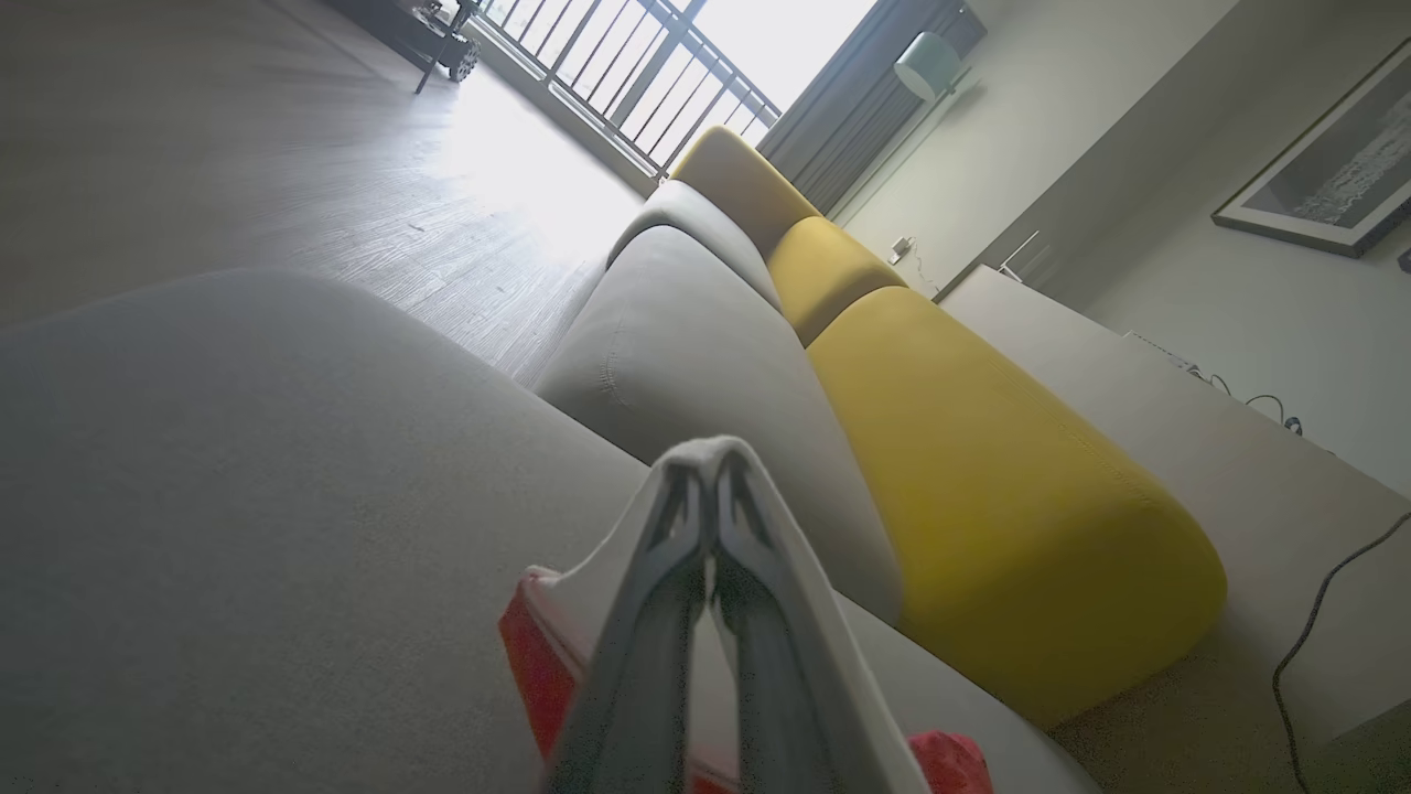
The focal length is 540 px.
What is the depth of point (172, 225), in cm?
77.8
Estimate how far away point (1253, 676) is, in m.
0.67
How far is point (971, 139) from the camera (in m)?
2.40
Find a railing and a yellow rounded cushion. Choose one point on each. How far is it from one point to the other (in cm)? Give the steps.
Railing: pixel (620, 53), depth: about 331.8 cm
Yellow rounded cushion: pixel (1061, 564), depth: about 69.4 cm
Offset across the image: about 268.0 cm
Depth offset = 331.8 - 69.4 = 262.4 cm
Straight-line distance = sqrt(offset across the image^2 + depth offset^2) = sqrt(268.0^2 + 262.4^2) = 375.1 cm
